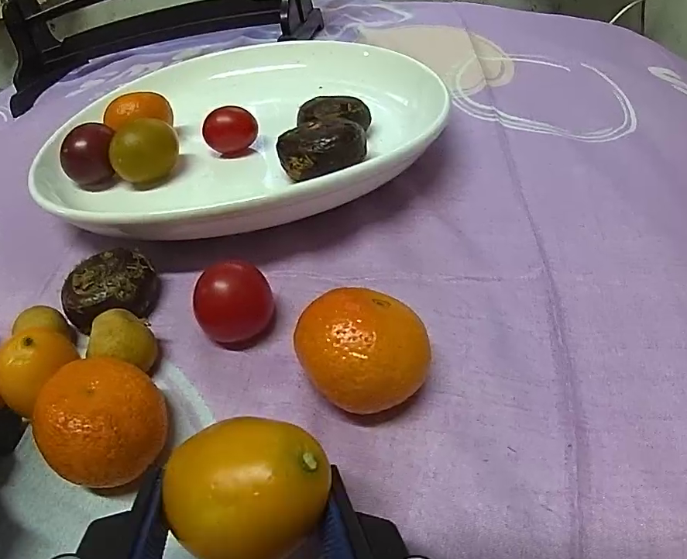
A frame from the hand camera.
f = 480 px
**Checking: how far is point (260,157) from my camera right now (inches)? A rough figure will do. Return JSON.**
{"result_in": 10}

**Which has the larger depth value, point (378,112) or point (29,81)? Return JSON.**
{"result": "point (29,81)"}

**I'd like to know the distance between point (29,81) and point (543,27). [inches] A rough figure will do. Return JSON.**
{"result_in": 23}

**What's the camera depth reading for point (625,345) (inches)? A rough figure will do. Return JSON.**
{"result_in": 6}

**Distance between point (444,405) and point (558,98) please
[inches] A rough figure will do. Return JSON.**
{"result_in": 11}

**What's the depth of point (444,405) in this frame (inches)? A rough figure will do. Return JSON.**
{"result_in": 6}

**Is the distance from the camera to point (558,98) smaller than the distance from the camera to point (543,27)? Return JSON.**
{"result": true}

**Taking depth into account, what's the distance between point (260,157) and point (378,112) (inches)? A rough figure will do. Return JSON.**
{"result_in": 3}

